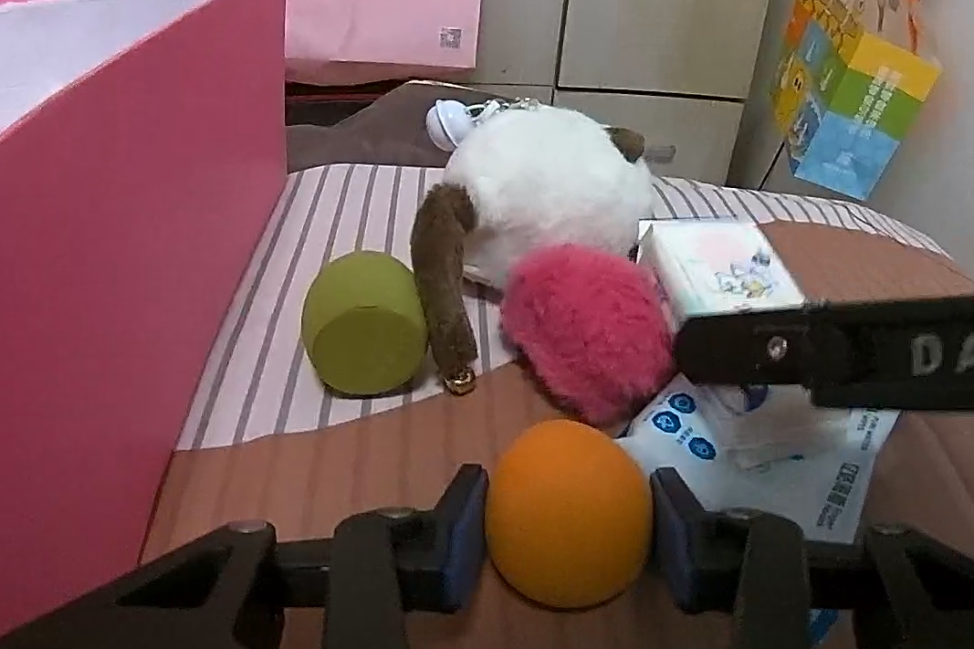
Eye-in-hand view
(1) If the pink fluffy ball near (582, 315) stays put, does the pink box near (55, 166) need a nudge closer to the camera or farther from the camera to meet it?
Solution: farther
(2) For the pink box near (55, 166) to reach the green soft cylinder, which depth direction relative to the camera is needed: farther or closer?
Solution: farther
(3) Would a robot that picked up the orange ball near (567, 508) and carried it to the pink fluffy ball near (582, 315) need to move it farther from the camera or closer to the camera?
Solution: farther
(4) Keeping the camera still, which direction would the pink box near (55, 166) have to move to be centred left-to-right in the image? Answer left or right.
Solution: right
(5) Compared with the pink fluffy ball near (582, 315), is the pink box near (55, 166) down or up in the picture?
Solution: up
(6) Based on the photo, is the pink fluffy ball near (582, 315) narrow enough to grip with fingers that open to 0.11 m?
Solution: yes
